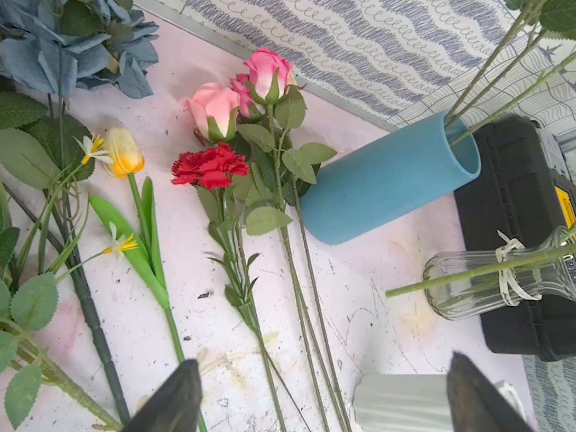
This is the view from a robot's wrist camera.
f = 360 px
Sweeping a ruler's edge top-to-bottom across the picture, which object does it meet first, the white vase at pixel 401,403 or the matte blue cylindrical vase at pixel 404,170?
The matte blue cylindrical vase.

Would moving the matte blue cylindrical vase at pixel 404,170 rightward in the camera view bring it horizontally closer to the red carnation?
No.

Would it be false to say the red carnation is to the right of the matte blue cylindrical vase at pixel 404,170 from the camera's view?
Yes.

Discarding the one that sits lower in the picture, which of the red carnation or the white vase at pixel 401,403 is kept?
The red carnation.

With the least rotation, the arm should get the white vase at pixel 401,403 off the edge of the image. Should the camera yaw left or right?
Left.

